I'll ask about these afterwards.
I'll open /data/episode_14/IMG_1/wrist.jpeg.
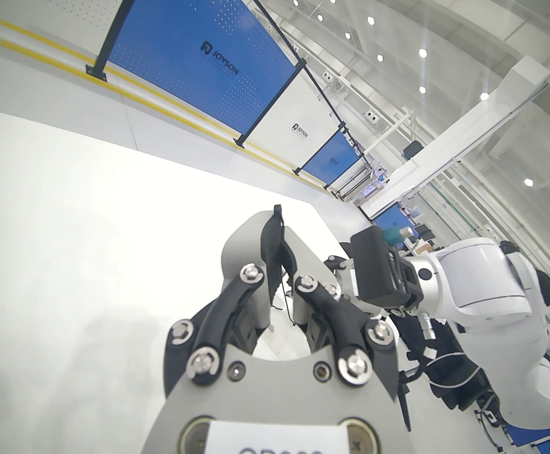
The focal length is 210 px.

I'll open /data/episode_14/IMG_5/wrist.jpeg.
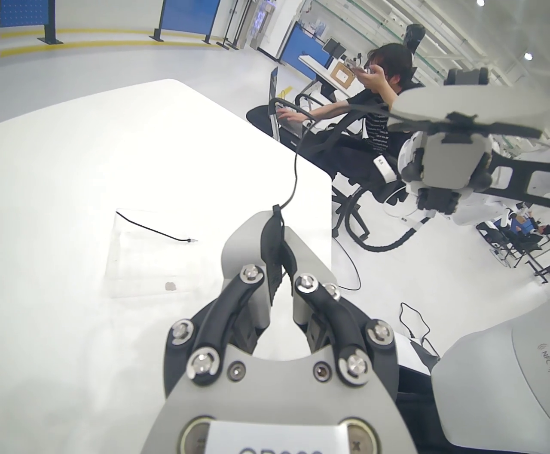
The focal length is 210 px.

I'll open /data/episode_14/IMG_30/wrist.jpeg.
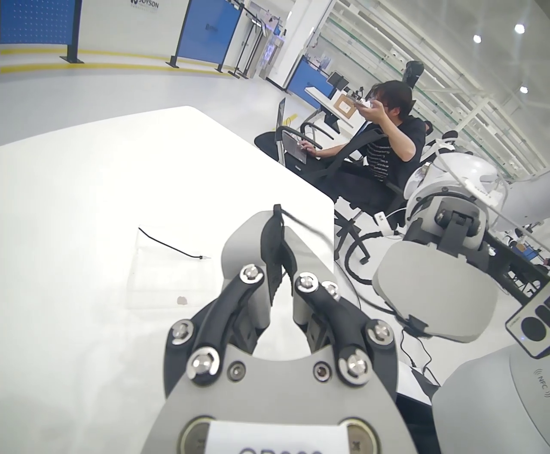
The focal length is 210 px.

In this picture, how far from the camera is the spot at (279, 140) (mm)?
1152mm
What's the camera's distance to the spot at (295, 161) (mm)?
1243mm
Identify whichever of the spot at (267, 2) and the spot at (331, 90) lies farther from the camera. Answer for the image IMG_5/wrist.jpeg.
the spot at (267, 2)
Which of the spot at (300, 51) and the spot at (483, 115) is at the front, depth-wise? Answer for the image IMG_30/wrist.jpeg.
the spot at (483, 115)
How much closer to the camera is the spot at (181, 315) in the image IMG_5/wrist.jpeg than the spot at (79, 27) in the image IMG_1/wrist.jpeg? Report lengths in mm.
921mm
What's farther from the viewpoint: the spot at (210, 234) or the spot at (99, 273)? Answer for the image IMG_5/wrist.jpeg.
the spot at (210, 234)
